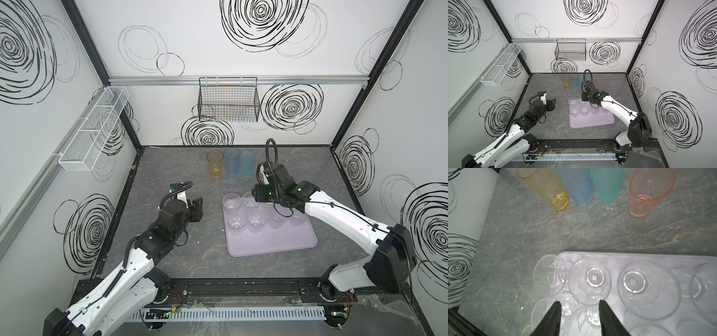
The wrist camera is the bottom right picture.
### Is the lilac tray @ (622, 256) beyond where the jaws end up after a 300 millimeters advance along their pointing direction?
nope

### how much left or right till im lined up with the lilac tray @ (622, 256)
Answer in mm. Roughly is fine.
114 millimeters to the right

